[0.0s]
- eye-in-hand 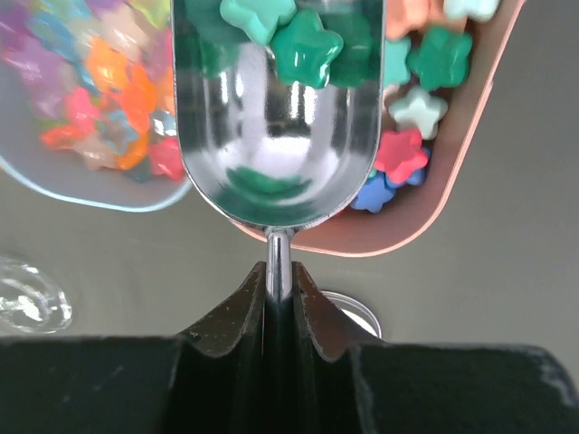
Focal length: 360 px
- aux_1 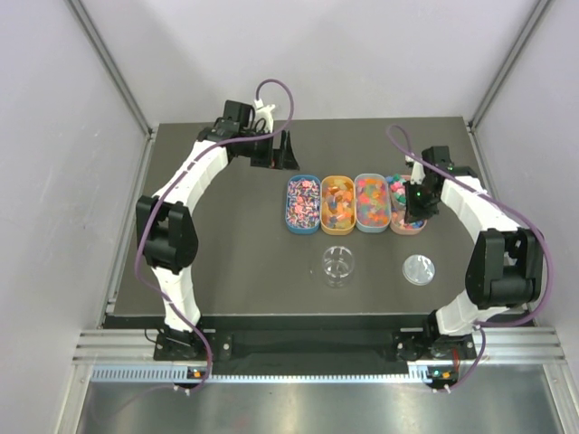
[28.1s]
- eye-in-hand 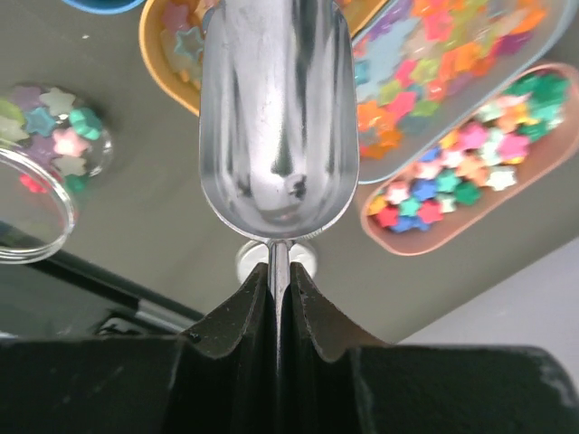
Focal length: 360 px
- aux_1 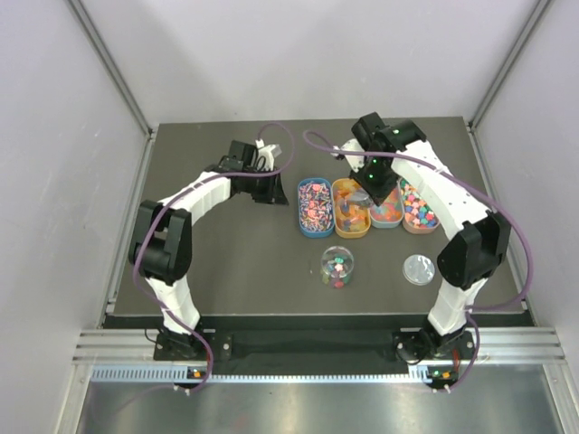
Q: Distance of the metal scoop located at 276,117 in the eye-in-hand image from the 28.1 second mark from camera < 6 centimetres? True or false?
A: false
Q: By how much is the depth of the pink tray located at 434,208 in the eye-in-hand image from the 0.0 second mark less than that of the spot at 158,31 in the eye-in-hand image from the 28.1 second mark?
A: 7.3 centimetres
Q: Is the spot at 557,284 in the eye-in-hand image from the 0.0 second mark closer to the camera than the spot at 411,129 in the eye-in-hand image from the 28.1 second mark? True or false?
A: true
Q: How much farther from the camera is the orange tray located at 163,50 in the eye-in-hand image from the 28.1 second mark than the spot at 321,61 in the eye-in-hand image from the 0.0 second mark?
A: 12.8 centimetres
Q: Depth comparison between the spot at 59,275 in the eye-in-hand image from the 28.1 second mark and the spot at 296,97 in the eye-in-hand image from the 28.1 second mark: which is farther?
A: the spot at 59,275 in the eye-in-hand image from the 28.1 second mark
